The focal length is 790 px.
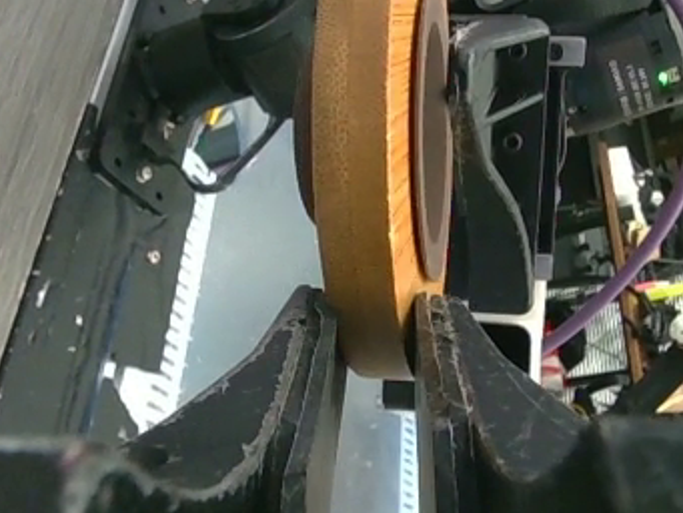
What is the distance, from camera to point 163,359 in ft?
1.680

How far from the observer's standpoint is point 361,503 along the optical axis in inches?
27.69

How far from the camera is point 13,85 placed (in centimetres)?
44.6

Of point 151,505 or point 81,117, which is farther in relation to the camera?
point 81,117

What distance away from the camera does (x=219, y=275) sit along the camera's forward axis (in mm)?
585

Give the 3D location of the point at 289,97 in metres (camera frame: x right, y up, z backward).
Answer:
(-0.032, 0.099, -0.488)

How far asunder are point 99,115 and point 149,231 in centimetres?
8.0

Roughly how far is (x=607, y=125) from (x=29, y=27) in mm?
336

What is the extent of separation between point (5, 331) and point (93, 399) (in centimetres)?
6.7

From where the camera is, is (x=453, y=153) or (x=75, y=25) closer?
(x=453, y=153)

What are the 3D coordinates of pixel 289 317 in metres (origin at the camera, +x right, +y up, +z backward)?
(-0.008, -0.009, -0.122)

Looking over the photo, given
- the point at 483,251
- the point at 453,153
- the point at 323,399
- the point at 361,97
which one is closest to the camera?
the point at 323,399

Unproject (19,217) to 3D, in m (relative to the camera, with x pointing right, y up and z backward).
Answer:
(-0.172, 0.022, -0.433)

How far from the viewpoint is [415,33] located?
0.447 feet

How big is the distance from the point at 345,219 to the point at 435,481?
49 millimetres

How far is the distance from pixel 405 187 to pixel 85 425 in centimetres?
36.5

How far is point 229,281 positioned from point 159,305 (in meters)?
0.087

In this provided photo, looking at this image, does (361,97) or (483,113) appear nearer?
(361,97)

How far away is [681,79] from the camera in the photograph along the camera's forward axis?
0.316 metres

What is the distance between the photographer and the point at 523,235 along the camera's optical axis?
24.9cm

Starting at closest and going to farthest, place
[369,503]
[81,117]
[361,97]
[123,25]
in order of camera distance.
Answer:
1. [361,97]
2. [81,117]
3. [123,25]
4. [369,503]

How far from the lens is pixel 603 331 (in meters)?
4.125

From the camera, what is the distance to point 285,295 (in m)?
0.664
